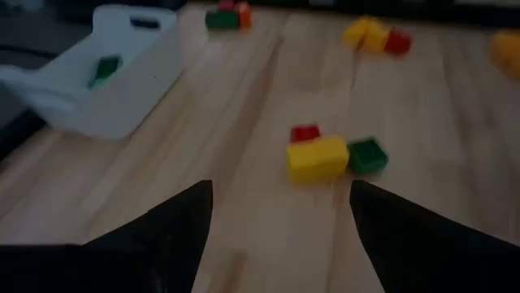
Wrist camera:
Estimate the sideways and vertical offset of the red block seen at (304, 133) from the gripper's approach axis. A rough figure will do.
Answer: Right by 4 cm, then down by 3 cm.
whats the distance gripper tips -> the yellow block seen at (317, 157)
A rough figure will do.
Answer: 16 cm.
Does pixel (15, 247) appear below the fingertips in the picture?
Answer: Yes.
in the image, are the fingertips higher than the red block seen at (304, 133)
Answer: No.
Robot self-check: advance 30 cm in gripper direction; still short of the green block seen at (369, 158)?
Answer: No.
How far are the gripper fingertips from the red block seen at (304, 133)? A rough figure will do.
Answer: 20 cm.
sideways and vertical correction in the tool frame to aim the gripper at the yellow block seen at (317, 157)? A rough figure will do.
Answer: Right by 5 cm, then down by 4 cm.
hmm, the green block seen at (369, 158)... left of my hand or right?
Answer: Right.
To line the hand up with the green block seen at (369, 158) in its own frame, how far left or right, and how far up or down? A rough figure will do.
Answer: Right by 10 cm, then down by 5 cm.
